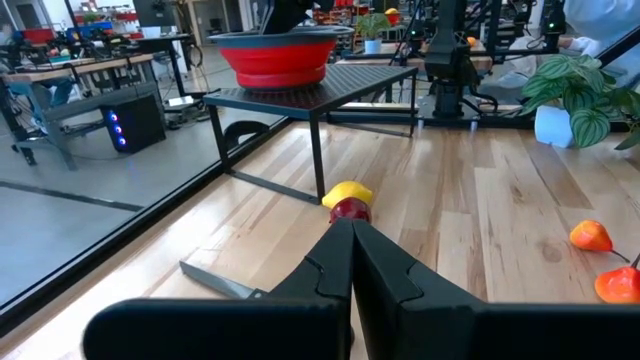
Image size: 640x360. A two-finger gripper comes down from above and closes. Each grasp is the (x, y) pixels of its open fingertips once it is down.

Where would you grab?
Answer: [[563, 228], [621, 258]]

